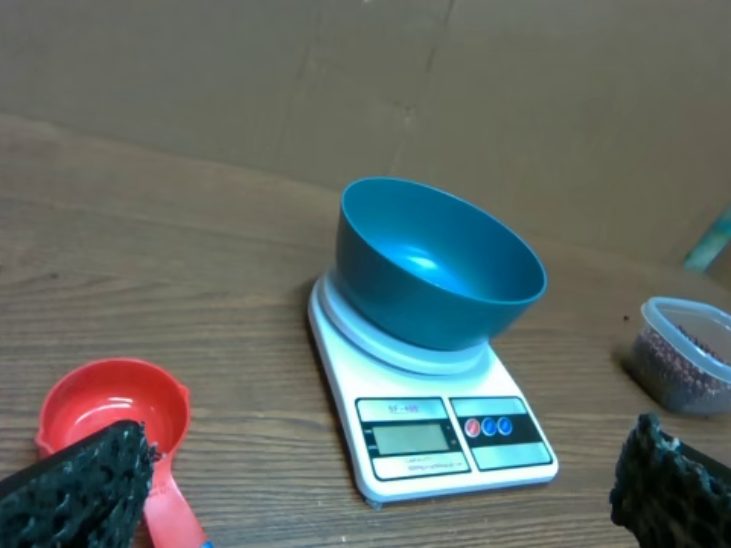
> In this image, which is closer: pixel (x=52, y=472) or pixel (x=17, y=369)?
Pixel (x=52, y=472).
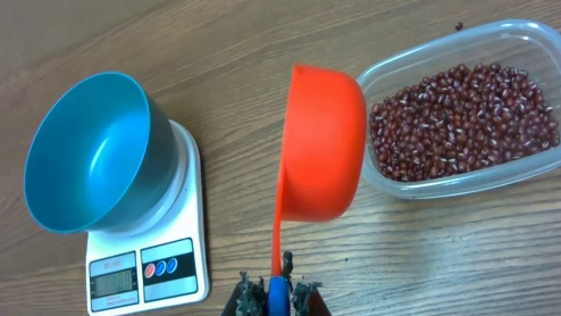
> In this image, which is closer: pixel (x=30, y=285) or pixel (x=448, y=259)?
Pixel (x=448, y=259).
